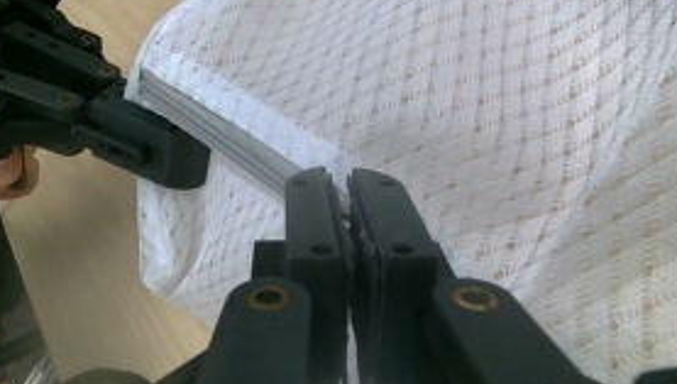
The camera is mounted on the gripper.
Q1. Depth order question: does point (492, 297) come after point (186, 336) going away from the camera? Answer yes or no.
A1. No

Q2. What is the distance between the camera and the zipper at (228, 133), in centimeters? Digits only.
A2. 13.3

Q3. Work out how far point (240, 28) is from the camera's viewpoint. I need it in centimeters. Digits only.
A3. 15.2

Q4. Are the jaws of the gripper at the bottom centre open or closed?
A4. They are closed or almost closed.

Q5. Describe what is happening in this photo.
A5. A black gripper with two jaws reaches toward a white mesh fabric item that has a grey strip like a zipper along one edge. Another black gripper comes in from the left and holds the corner of the fabric. Part of a person's finger or hand shows at the left edge.

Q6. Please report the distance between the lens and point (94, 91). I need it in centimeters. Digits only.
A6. 15.0

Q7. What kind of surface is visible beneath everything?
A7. A light tan, wood-like surface

